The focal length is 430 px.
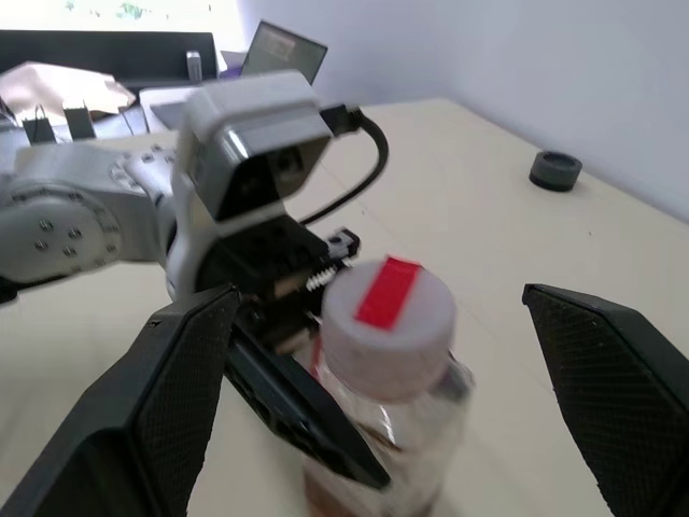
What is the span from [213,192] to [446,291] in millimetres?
85

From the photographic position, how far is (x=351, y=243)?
0.697ft

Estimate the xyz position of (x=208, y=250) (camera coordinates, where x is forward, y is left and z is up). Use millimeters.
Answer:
(187, 56, 3)

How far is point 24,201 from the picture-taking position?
0.207 meters

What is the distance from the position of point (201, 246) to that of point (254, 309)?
40mm

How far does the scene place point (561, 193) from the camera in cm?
60.1

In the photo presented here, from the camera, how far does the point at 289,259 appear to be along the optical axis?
0.574ft

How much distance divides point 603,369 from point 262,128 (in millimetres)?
116

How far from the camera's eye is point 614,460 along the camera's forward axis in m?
0.070

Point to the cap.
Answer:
(385, 323)

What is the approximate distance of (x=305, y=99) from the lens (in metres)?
0.150

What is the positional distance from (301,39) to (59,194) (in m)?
0.902

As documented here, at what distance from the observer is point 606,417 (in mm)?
72

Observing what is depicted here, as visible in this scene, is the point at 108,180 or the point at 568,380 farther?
the point at 108,180

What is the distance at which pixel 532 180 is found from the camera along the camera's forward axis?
0.621 meters

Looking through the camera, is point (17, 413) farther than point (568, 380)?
Yes

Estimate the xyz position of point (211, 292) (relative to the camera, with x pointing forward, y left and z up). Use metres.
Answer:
(0.095, 0.028, -0.008)

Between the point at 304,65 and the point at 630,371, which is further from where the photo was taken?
the point at 304,65
